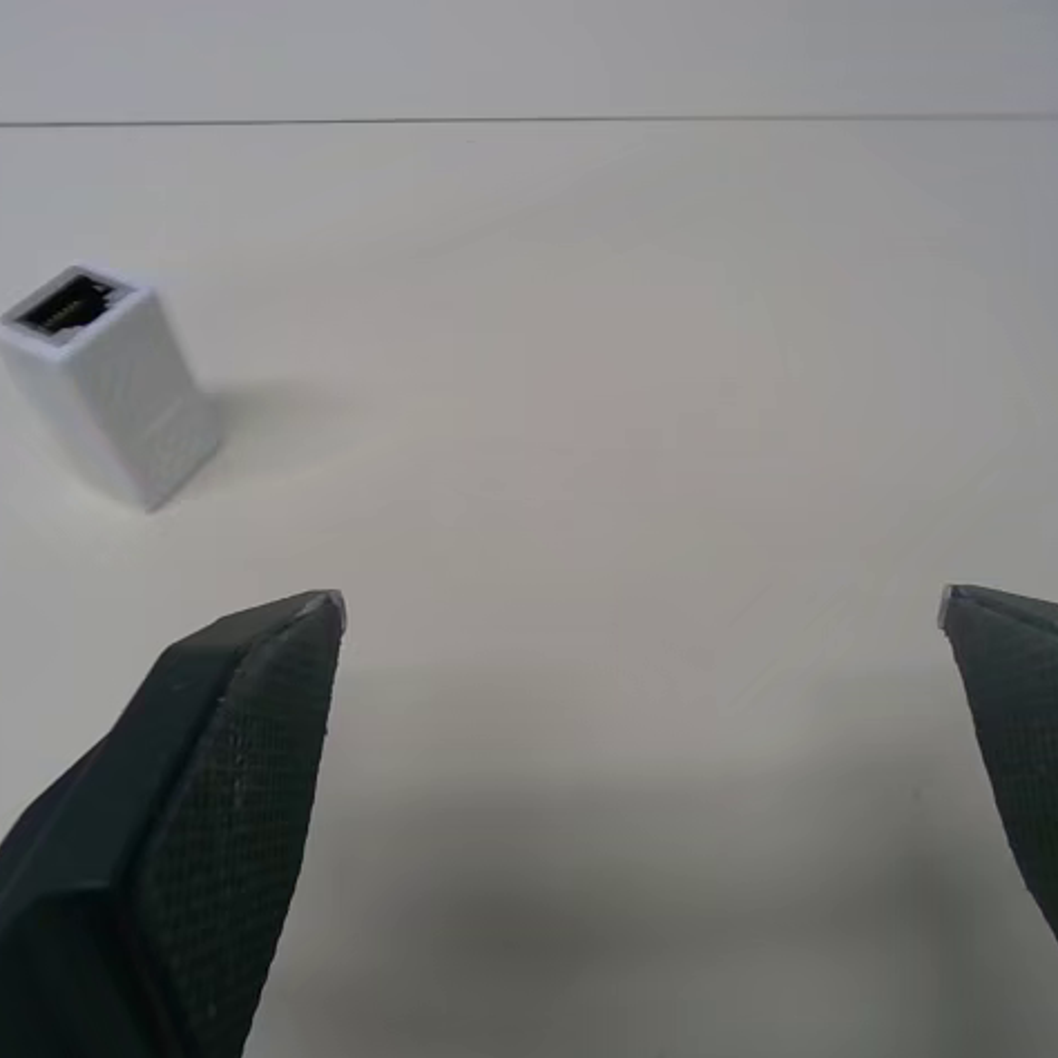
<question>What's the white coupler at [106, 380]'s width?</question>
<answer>roughly 2.7 centimeters</answer>
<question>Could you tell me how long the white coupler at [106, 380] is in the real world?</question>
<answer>It's 4.1 centimeters long.</answer>
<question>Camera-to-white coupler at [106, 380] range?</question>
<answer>That's 14.0 centimeters.</answer>
